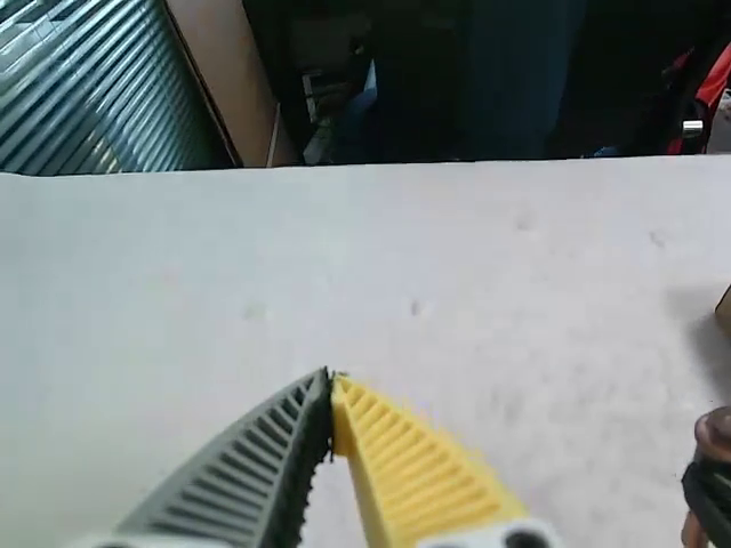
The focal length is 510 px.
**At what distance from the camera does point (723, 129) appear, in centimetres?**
163.2 centimetres

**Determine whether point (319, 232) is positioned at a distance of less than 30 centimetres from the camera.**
no

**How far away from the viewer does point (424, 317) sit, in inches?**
15.8 inches

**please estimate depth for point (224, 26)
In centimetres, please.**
122.6 centimetres

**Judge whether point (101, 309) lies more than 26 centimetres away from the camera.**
yes

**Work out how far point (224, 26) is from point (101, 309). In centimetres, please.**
100.7 centimetres

